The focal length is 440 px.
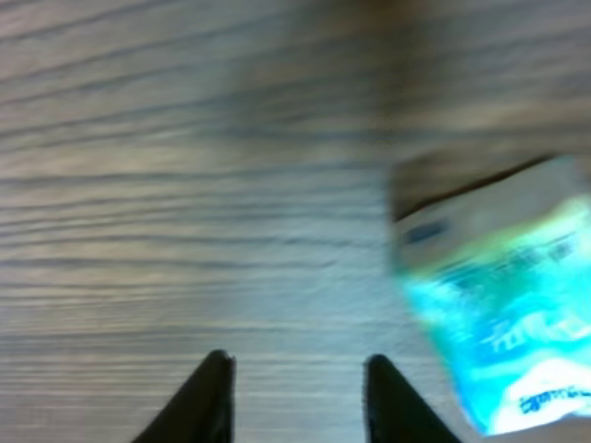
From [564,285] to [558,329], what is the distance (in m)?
0.012

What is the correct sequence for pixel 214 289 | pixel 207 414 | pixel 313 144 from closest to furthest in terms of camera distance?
pixel 207 414
pixel 313 144
pixel 214 289

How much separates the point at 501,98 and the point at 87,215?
12.6 cm

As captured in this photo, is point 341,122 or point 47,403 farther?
point 47,403

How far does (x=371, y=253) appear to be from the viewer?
13.5 cm

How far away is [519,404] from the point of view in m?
0.119

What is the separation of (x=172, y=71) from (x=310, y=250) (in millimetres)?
65

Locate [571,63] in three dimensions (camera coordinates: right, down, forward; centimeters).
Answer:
(6.7, -3.8, 10.1)

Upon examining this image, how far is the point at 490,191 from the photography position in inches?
4.58

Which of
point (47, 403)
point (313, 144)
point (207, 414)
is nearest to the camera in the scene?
point (207, 414)

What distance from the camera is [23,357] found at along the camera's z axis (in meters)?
0.179

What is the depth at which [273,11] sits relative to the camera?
10.4cm

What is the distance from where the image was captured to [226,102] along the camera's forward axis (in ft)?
0.383

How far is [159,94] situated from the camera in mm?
118

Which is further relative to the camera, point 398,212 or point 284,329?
point 284,329

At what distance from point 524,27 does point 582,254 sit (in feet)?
0.183

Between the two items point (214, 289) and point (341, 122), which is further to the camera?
point (214, 289)

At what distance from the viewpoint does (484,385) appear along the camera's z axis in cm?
11.9

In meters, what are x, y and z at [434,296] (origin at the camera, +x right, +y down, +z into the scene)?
(0.037, 0.020, 0.113)

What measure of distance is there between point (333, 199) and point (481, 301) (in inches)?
1.91

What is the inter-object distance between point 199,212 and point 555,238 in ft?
0.322

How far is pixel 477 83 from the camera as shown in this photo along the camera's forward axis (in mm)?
107

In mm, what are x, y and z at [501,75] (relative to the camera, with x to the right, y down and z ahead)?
(51, -36, 105)
